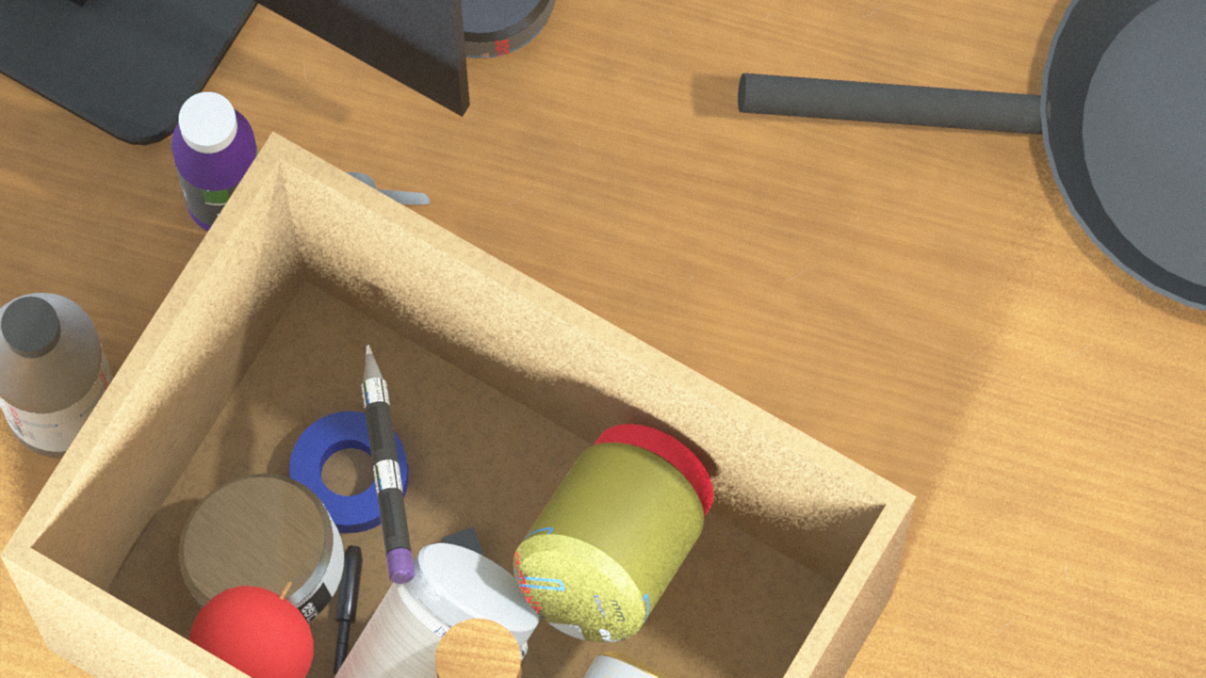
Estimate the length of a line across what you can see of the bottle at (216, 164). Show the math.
True size ≈ 4.4 cm
Edges: (173, 136), (241, 180)
Apparent size = √((241 − 173)² + (180 − 136)²) = 81 px
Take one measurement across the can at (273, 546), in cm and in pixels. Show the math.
True size ≈ 8.8 cm
Edges: (181, 533), (343, 556)
Apparent size = √((343 − 181)² + (556 − 533)²) = 164 px
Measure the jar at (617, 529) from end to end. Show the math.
True size ≈ 11.6 cm
Edges: (554, 625), (677, 439)
Apparent size = √((677 − 554)² + (625 − 439)²) = 223 px
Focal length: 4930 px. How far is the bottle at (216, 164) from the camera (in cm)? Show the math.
Distance from the camera = focal length × true size ÷ apparent size = 4930 × 4.4 ÷ 81 = 267.8 cm
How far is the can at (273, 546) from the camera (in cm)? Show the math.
Distance from the camera = focal length × true size ÷ apparent size = 4930 × 8.8 ÷ 164 = 264.5 cm
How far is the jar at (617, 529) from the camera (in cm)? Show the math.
Distance from the camera = focal length × true size ÷ apparent size = 4930 × 11.6 ÷ 223 = 256.4 cm
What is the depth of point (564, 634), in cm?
267.9
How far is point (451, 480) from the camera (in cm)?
270.3
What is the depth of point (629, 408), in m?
2.589
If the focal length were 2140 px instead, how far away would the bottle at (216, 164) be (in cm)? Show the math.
Distance from the camera = focal length × true size ÷ apparent size = 2140 × 4.4 ÷ 81 = 116.2 cm
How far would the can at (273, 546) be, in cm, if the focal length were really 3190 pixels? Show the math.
Distance from the camera = focal length × true size ÷ apparent size = 3190 × 8.8 ÷ 164 = 171.2 cm
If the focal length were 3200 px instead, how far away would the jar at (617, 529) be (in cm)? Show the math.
Distance from the camera = focal length × true size ÷ apparent size = 3200 × 11.6 ÷ 223 = 166.5 cm
